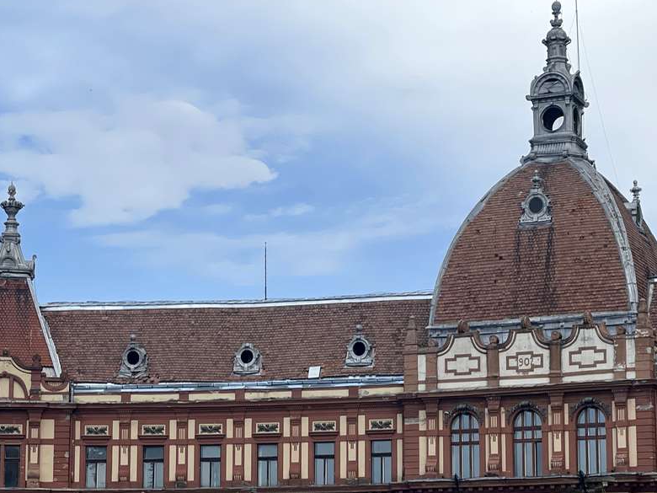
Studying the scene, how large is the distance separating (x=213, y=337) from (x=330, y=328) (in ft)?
16.7

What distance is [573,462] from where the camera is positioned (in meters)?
69.8

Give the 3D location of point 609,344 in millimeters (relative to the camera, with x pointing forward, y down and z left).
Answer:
(70494, 3799, -10919)

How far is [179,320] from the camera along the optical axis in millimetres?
78816

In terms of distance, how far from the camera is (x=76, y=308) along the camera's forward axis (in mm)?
79527

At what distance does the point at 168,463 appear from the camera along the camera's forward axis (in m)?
74.6

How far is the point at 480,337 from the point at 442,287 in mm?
3425

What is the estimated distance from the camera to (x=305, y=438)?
74.0 m

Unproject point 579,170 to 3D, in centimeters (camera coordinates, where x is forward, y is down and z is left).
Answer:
(7622, -318, -1054)

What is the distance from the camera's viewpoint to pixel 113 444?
74858 mm

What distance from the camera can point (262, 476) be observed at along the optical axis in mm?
74148

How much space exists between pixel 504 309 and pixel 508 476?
7.06 m

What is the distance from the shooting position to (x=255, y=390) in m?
74.8

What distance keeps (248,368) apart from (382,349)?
5.75 metres

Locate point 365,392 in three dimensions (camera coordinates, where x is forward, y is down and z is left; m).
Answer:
(73.84, 5.94, -1.50)

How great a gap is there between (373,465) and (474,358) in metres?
6.07

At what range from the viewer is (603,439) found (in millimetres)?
69967

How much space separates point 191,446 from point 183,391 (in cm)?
233
